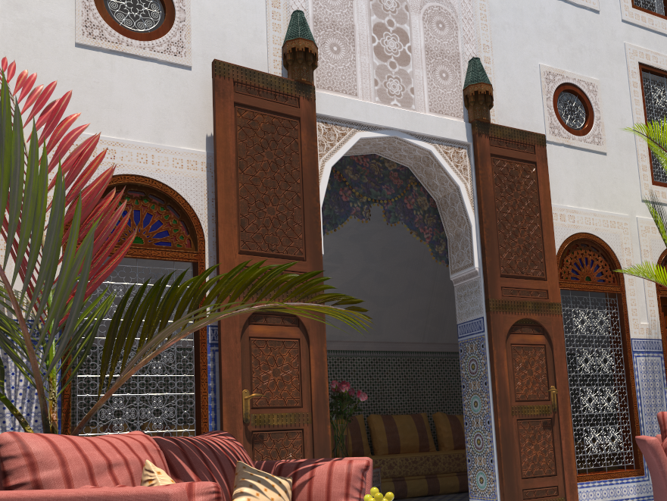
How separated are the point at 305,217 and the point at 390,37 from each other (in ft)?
4.50

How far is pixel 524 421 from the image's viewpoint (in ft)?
12.6

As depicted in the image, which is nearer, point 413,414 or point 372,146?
point 372,146

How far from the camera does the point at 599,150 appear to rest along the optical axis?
4785mm

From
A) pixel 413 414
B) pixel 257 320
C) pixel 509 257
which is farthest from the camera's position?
pixel 413 414

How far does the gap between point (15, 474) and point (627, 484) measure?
3.86 m

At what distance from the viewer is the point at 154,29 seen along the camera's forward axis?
614 centimetres

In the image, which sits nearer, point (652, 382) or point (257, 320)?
point (257, 320)

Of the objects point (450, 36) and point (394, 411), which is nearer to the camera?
point (450, 36)

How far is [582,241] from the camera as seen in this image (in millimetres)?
4520

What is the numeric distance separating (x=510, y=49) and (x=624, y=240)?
5.01ft

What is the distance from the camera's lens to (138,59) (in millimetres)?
3467

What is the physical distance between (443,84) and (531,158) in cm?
74

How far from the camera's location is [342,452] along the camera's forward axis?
14.2 ft

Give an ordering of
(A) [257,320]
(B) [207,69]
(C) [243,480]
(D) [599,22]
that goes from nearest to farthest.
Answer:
(C) [243,480] → (A) [257,320] → (B) [207,69] → (D) [599,22]

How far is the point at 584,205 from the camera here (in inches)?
181

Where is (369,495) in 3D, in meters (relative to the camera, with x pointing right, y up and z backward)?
(0.09, -0.59, -1.54)

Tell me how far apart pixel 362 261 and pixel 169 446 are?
446cm

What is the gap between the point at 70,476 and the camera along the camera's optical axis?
155 cm

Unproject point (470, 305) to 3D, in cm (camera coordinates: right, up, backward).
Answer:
(85, -34, -410)

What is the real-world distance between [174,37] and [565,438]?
3155 millimetres

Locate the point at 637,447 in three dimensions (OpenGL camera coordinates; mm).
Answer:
(2040, -1310, -4253)

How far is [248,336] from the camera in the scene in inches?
126
